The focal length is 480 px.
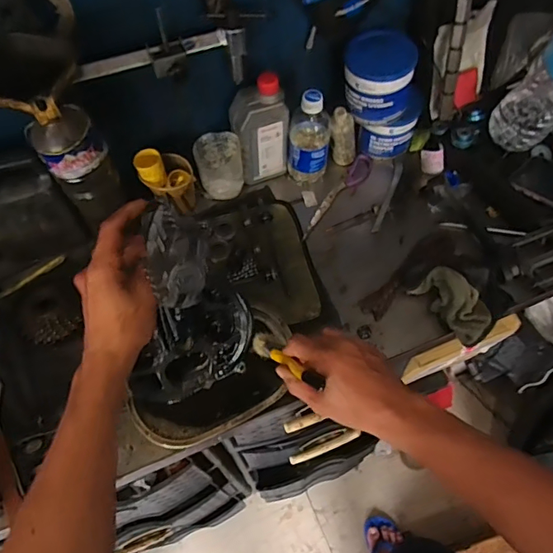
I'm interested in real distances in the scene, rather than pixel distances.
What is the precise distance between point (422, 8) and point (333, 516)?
1208 millimetres

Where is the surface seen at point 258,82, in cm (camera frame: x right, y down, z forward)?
(-2.5, -27.4, 67.2)

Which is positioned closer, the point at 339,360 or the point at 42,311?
the point at 339,360

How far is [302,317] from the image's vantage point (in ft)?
2.22

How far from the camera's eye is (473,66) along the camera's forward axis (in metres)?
0.77

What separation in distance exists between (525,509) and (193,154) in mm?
603

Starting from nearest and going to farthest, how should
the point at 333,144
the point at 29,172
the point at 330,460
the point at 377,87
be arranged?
the point at 29,172, the point at 377,87, the point at 333,144, the point at 330,460

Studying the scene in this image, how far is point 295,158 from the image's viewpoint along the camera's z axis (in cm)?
75.0

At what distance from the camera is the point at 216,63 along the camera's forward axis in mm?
659

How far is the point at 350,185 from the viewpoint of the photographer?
2.626 ft

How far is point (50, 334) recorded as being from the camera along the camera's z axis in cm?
65.7

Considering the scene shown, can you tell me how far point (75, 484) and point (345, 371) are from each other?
9.86 inches

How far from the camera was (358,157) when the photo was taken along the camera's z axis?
0.83 metres

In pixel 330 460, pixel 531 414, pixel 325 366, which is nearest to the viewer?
pixel 325 366

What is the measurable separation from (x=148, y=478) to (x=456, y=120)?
715 millimetres

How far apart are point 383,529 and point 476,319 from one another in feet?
2.91

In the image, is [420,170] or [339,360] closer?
[339,360]

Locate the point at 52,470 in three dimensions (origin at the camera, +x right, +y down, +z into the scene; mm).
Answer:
(-165, 143, 352)

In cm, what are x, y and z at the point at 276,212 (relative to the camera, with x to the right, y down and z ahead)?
(0.1, -10.2, 76.2)

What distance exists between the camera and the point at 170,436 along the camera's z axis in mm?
582

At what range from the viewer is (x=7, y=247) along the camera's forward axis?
2.298ft

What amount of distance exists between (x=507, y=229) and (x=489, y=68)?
27.6cm

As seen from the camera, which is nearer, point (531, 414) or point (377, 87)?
point (377, 87)
